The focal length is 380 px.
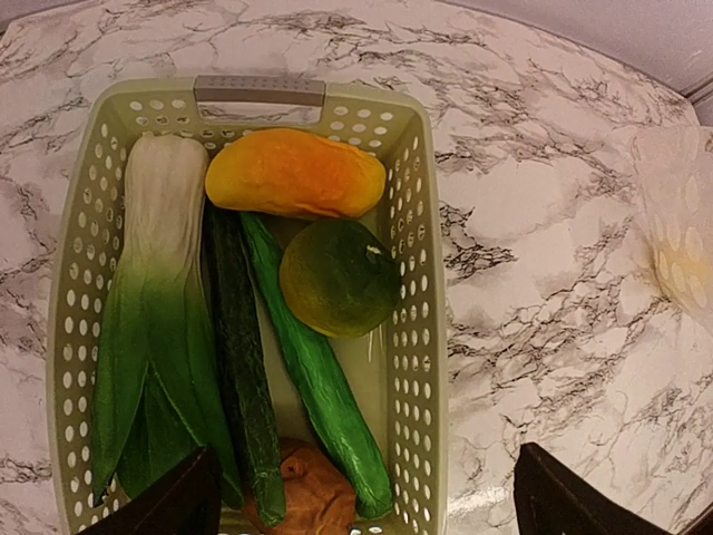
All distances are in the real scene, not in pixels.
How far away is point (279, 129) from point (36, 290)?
8.93 inches

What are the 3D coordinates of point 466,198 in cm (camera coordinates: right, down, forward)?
(8.7, -6.5, 30.8)

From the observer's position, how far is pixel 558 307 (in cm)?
31.0

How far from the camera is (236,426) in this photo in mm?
180

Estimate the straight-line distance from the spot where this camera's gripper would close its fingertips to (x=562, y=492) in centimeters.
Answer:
5.1

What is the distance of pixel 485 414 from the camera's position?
0.274 meters

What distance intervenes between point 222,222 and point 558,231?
0.967 feet

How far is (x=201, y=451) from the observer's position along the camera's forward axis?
3.42 inches

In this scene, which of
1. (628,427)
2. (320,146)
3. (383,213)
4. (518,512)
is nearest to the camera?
(518,512)

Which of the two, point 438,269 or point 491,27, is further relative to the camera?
point 491,27

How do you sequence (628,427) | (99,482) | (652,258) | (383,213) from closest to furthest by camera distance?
1. (99,482)
2. (383,213)
3. (628,427)
4. (652,258)

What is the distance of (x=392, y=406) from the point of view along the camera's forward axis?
24.6 cm

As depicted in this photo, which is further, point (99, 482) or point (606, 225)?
point (606, 225)

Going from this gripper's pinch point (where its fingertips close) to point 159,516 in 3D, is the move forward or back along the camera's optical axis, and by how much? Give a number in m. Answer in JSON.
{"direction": "back", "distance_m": 0.033}

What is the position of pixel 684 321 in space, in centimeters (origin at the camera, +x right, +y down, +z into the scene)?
(41.0, 5.9, 35.7)

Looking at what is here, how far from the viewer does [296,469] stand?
192 mm

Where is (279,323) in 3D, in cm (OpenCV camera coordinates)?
(-5.3, 3.0, 22.9)

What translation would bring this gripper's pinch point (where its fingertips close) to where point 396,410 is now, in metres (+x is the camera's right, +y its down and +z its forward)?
(0.020, 0.036, 0.144)

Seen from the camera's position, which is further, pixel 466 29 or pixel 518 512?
pixel 466 29

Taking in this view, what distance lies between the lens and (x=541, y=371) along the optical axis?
29.3 cm

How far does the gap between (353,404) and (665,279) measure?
40.2 centimetres

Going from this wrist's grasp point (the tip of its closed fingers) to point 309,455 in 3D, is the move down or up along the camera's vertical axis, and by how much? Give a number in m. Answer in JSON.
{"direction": "down", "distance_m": 0.053}

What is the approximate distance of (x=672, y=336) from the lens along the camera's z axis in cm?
34.6

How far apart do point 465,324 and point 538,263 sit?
96mm

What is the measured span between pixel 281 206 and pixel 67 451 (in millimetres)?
194

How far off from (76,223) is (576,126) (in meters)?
0.477

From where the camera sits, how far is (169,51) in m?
0.277
